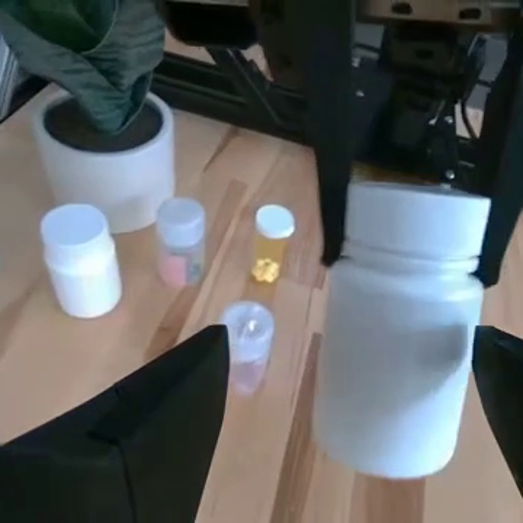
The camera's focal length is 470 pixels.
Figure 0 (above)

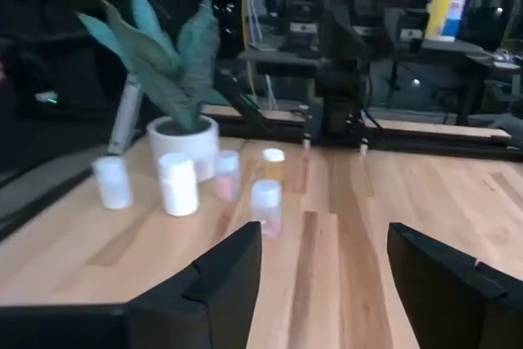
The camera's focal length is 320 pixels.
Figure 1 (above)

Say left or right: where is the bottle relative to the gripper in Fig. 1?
left
